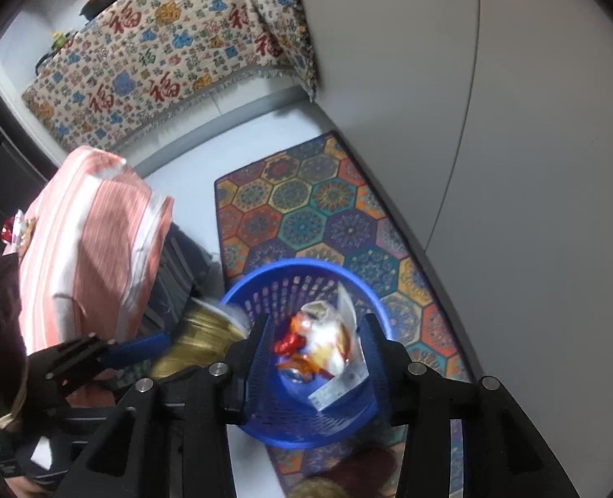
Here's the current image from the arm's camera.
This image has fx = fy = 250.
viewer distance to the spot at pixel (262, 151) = 87.8 centimeters.
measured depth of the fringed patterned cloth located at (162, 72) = 64.3 centimeters.
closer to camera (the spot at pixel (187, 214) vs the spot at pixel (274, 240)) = The spot at pixel (274, 240).
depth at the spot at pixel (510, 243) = 20.6 centimeters.
